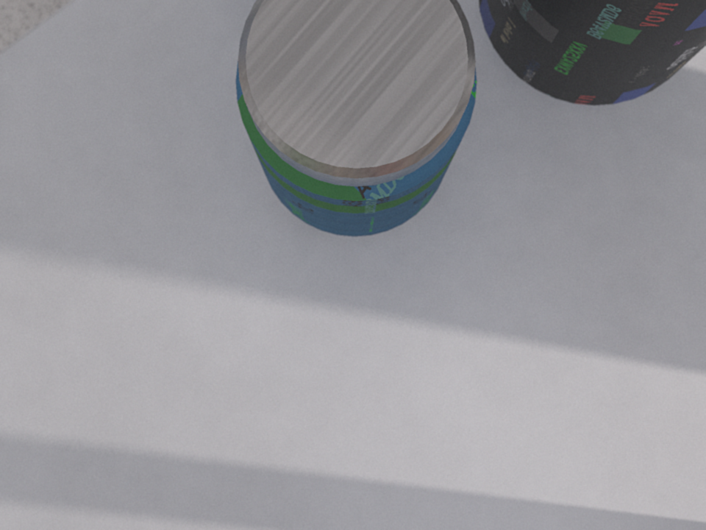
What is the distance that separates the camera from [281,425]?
1.113ft

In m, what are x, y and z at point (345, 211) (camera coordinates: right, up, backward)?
(-0.002, 0.014, -0.287)

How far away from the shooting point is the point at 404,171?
0.255m

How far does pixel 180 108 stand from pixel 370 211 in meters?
0.093

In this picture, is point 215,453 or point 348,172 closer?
point 348,172

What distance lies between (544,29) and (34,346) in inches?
7.22

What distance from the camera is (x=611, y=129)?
34.9 centimetres

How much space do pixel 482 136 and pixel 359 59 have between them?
0.105 m

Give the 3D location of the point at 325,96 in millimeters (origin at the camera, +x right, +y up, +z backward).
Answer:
(-6, 39, -250)

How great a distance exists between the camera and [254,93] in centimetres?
25.0

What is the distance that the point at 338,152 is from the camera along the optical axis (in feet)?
0.816

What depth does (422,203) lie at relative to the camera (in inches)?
12.66

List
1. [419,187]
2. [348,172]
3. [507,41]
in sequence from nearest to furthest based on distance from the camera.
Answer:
[348,172]
[419,187]
[507,41]

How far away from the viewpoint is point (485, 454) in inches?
13.33

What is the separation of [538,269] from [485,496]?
0.073 meters

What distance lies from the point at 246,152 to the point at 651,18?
139mm

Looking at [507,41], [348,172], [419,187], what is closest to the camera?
[348,172]

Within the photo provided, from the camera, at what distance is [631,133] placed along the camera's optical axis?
349 mm

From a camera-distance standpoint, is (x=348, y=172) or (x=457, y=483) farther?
(x=457, y=483)

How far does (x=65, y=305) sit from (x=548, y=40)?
0.169 metres

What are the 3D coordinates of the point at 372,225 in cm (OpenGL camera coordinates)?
(0.6, 1.2, -31.6)

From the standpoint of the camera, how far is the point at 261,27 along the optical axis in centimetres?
25.2
